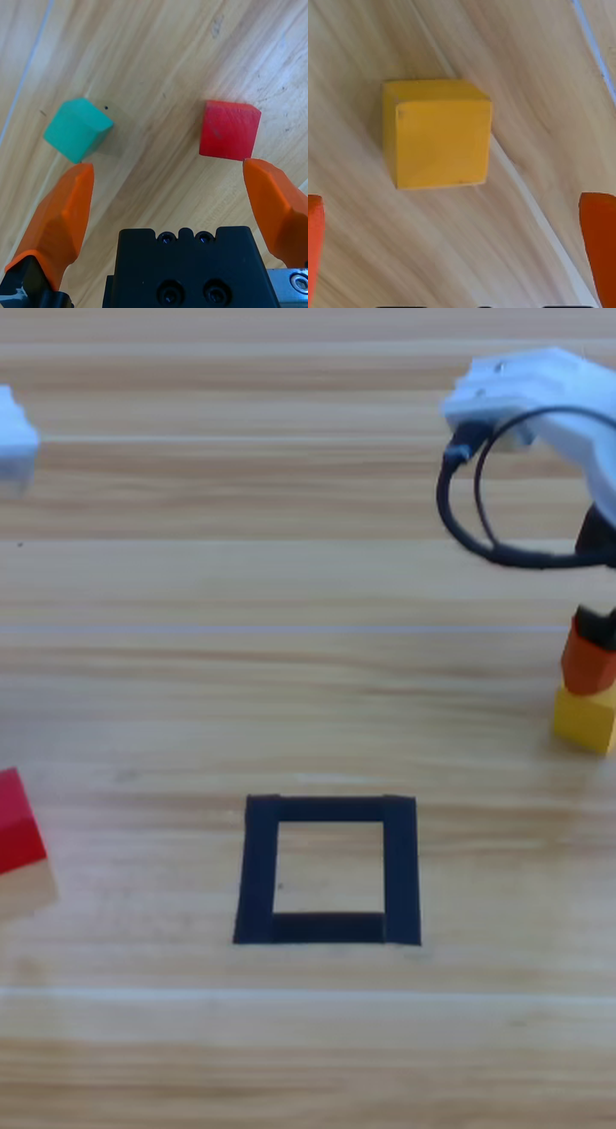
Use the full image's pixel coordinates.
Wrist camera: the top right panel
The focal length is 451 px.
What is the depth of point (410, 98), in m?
0.18
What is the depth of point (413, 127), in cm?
17.8
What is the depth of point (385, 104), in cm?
20.4
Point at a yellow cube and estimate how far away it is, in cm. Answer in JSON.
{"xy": [435, 133], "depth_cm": 18.2}
